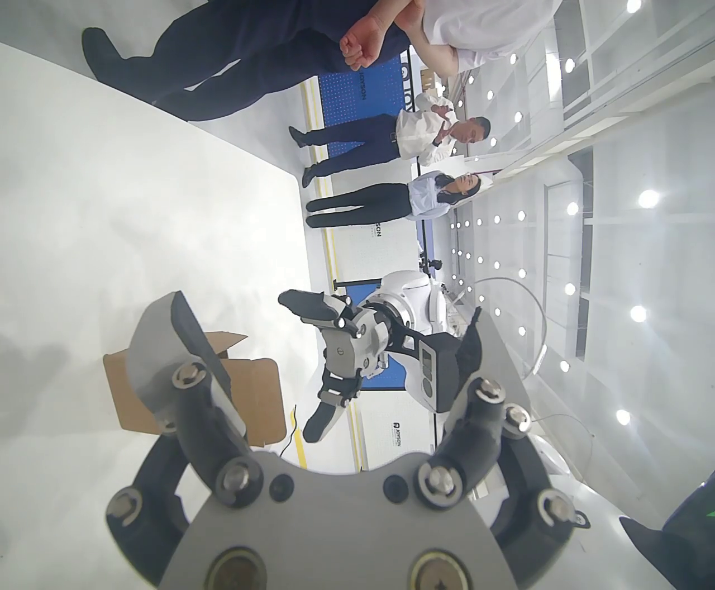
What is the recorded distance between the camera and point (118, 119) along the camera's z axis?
10.25 inches

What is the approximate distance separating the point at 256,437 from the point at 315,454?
96.73 inches

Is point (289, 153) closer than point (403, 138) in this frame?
No

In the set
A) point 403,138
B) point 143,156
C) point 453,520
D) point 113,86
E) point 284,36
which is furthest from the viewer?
point 403,138

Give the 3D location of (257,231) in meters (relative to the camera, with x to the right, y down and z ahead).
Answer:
(-0.172, -0.139, 0.543)

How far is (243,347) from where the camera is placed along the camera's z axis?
47.8cm

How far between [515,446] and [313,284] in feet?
8.659

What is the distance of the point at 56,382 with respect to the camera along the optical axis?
20.1cm

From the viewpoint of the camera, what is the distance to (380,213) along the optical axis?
230.6 cm

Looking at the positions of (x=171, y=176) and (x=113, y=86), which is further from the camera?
(x=113, y=86)

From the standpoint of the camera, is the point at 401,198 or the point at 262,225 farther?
the point at 401,198

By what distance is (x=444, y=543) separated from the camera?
47 millimetres

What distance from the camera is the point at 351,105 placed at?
283.2 cm

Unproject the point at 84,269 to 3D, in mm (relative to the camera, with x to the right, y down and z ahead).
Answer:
(-231, -28, 228)

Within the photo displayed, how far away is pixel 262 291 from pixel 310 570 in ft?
1.766

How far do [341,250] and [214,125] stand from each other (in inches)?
77.53

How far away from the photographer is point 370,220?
236.3 cm

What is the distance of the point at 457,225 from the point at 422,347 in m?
6.147

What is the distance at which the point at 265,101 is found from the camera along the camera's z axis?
1930 mm

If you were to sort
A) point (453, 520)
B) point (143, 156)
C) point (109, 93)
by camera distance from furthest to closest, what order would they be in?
point (143, 156) → point (109, 93) → point (453, 520)

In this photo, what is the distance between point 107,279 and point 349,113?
3.305m

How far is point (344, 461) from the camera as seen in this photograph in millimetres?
3097

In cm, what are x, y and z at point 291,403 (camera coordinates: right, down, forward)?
(-12.6, 25.9, 66.4)
